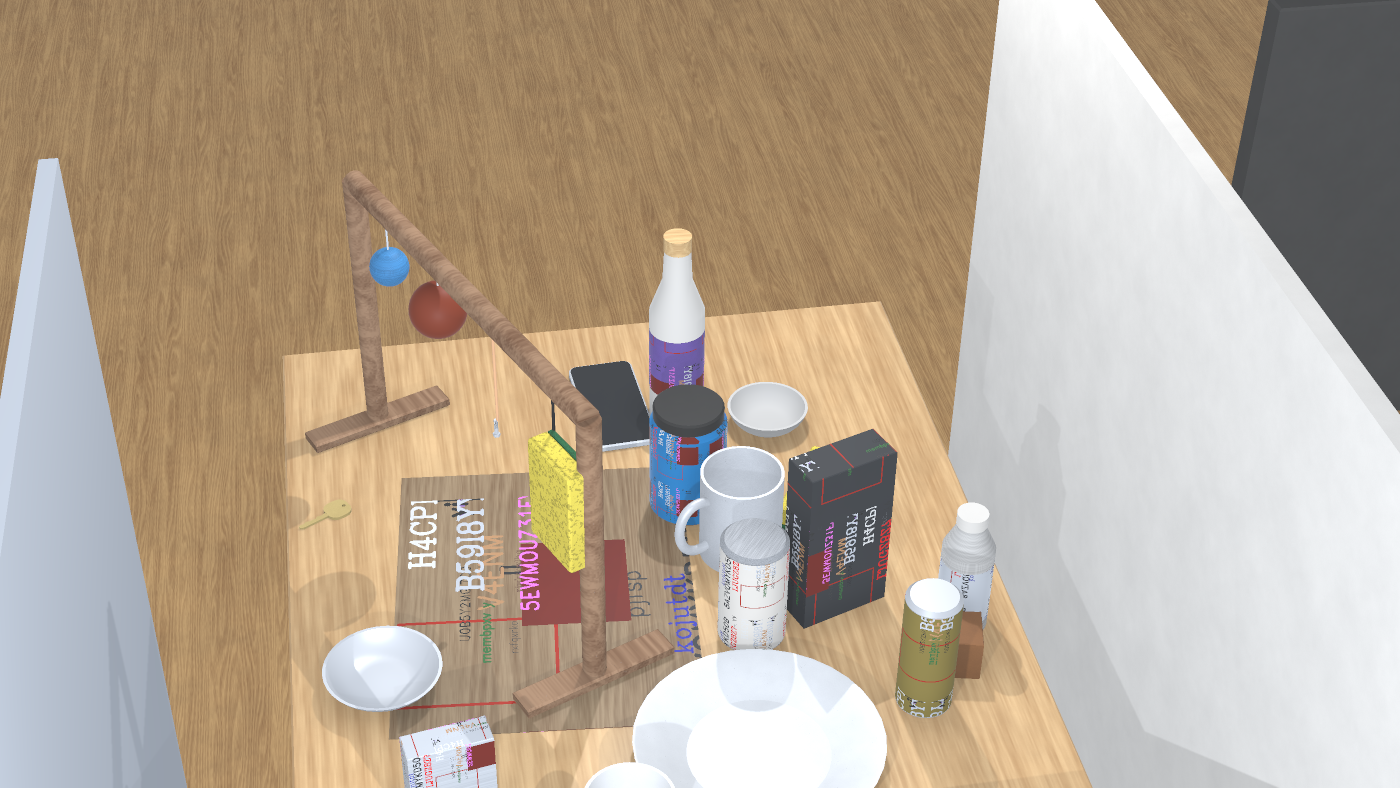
The can at pixel (x=929, y=647) and the key at pixel (x=330, y=512): which one is nearer to the camera? Return JSON.
Answer: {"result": "can"}
What's the spatial distance between the box at pixel (x=839, y=526) and the key at pixel (x=330, y=512), in m? Return JSON.
Answer: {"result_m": 0.5}
How far is the ball at pixel (x=435, y=312) to the can at pixel (x=929, y=647), in m? Return JSON.
Answer: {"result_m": 0.6}
Looking at this photo, what's the depth of the point at (x=735, y=355), in m? Return JSON.
Answer: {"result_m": 2.3}
please estimate depth for the ball at pixel (x=435, y=312)
In m, please. Return JSON.
Answer: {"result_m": 1.9}
camera to the box at pixel (x=839, y=526) distance pls
In m, please. Return JSON.
Answer: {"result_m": 1.9}
Find the real distance, not the image one, between the point at (x=848, y=738) and the point at (x=785, y=676). In m, please. Return JSON.
Answer: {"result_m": 0.1}
Taking depth into account, what's the distance between the point at (x=735, y=355) and the point at (x=1176, y=185), in m? Return JSON.
Answer: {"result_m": 0.7}
